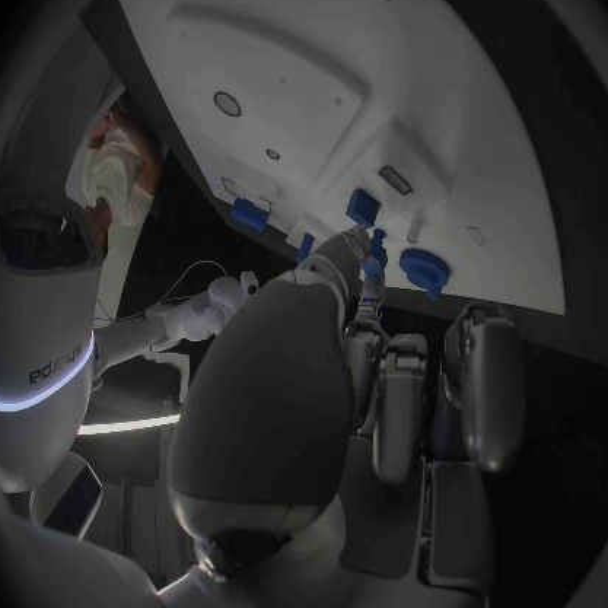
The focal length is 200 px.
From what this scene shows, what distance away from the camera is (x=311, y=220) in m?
0.259

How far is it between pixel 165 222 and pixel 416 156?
57.37 inches

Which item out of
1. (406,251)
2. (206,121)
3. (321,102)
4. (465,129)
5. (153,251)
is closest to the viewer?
(465,129)

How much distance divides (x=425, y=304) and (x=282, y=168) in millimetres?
338

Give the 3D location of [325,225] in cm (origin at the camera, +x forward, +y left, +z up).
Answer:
(26.1, -2.9, 8.6)

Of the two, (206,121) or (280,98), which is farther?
(206,121)

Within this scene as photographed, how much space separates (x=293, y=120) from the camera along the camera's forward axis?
0.105 meters

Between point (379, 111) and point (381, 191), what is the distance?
0.175ft

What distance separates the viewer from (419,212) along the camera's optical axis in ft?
0.453

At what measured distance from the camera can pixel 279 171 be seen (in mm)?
171

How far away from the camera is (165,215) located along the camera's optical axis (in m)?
1.090

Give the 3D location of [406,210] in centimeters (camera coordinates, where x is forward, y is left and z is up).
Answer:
(13.3, -7.7, 5.9)

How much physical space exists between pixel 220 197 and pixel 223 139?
0.235 metres

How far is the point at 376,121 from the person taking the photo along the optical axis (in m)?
0.088

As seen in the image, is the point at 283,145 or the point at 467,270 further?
the point at 467,270

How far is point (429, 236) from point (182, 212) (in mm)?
1429

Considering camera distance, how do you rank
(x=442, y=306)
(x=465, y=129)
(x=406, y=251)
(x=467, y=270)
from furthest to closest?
1. (x=442, y=306)
2. (x=406, y=251)
3. (x=467, y=270)
4. (x=465, y=129)

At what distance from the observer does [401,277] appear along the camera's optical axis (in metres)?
0.296

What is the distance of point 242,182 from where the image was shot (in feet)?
0.686

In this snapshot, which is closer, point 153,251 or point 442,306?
point 442,306

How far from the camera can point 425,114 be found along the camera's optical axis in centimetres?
6.8

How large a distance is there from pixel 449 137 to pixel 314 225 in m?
0.200

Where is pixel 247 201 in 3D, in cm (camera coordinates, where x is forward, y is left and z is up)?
(29.4, 9.1, 13.0)
